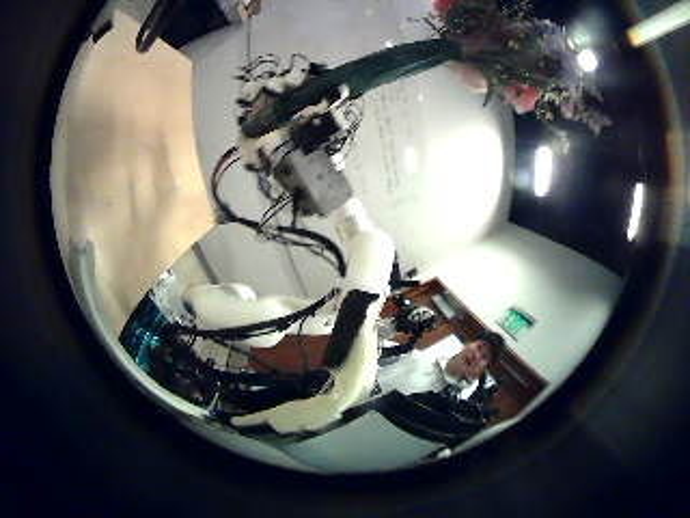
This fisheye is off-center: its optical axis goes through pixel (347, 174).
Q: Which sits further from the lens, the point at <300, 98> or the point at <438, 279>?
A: the point at <438, 279>
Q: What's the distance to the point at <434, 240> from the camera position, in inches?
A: 53.5 inches
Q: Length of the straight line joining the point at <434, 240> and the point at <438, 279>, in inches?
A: 15.0 inches
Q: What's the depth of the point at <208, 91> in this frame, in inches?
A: 33.7 inches
